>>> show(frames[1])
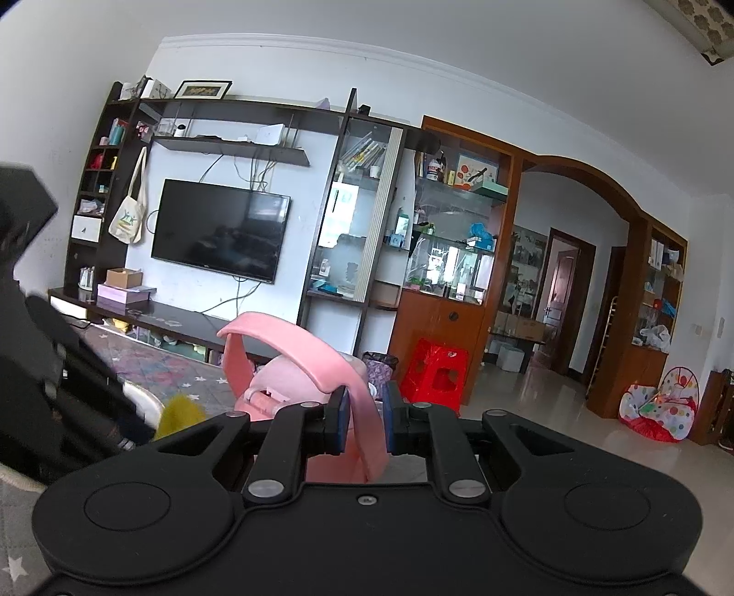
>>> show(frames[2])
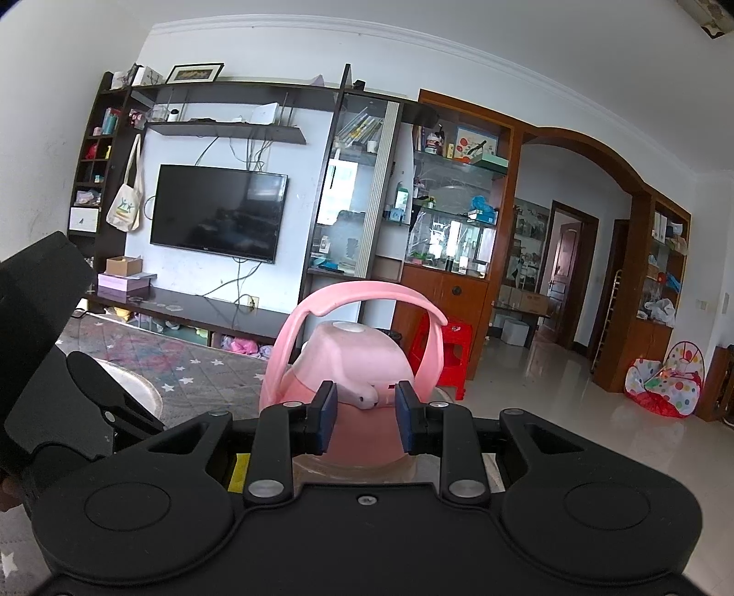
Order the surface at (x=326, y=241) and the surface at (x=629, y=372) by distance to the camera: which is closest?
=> The surface at (x=326, y=241).
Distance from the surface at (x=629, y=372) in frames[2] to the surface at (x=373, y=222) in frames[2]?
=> About 2.82 m.
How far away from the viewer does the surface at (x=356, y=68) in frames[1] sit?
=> About 2.20 m.
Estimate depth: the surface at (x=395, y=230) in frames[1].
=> About 2.22 m.
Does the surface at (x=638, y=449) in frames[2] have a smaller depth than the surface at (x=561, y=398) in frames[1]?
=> Yep.
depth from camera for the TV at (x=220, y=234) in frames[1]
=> About 2.25 m.
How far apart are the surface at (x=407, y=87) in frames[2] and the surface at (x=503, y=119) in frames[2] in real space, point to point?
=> About 0.79 m.
